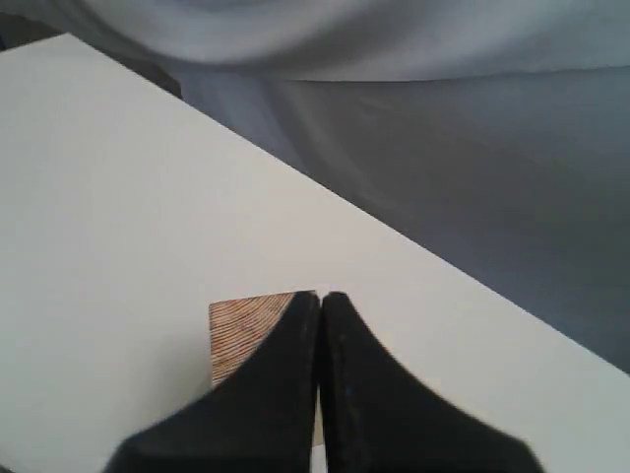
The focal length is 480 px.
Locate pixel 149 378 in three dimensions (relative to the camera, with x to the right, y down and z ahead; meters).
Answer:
(-0.135, 0.132, 0.399)

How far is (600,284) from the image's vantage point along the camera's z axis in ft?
3.124

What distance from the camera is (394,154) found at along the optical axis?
3.687 ft

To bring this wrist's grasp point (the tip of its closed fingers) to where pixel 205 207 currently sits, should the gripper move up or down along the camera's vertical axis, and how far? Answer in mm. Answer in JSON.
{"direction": "up", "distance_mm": 45}

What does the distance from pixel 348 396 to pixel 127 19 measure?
4.902 feet

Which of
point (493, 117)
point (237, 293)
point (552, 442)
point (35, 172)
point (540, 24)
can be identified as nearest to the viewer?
point (552, 442)

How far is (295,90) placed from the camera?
1.204m

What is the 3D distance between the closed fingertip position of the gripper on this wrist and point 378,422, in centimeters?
5.9

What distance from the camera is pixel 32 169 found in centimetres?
60.1

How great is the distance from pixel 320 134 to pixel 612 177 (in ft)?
2.131

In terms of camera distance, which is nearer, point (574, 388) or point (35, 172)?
point (574, 388)

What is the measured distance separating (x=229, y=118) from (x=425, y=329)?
109.6 cm

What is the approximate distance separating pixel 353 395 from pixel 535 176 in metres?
0.969

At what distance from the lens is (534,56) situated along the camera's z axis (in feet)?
2.732

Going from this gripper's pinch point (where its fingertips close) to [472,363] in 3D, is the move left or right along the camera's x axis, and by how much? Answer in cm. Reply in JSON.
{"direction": "right", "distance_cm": 13.6}

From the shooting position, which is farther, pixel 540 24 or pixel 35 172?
pixel 540 24

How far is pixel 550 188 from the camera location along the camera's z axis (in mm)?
930

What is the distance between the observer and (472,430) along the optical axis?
0.060 metres

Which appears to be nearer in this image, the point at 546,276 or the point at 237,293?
the point at 237,293

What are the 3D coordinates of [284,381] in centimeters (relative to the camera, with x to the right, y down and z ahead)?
(-0.5, 2.5, 7.5)

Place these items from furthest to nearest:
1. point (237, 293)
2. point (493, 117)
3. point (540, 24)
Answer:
point (493, 117), point (540, 24), point (237, 293)

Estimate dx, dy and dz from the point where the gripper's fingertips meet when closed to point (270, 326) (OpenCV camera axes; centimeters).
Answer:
(-3.2, 4.2, 21.8)

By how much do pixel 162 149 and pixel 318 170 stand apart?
2.283ft

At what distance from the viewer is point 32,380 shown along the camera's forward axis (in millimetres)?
393

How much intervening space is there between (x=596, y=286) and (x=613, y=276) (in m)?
0.042

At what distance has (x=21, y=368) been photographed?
401 mm

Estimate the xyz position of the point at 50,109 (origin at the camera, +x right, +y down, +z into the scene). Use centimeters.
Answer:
(-38.1, -15.5, 70.9)
